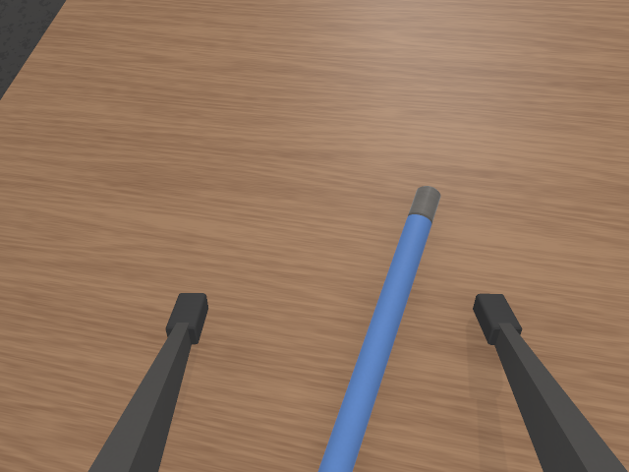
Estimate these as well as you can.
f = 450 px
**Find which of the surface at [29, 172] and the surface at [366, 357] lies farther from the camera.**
the surface at [29, 172]

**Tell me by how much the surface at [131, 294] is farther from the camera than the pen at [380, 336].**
~25 mm

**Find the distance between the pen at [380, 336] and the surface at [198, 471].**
~74 mm

